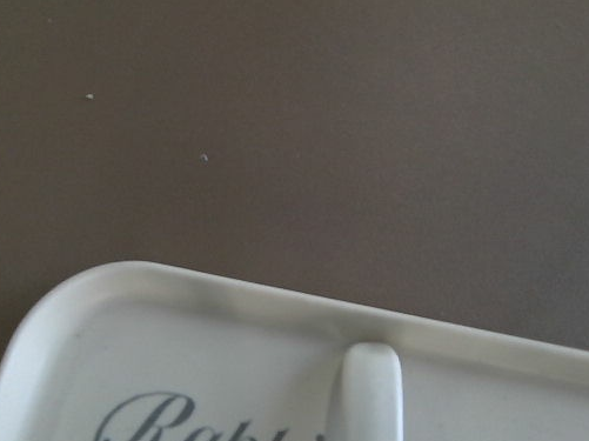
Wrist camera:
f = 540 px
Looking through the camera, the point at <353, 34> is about 22.2 cm away.
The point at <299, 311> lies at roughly 16.6 cm from the camera.
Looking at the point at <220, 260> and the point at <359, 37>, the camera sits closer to the point at <220, 260>.
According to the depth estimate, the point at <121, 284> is 17.2 cm from the camera.
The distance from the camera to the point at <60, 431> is 16.1 cm.
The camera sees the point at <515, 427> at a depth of 15.9 cm.
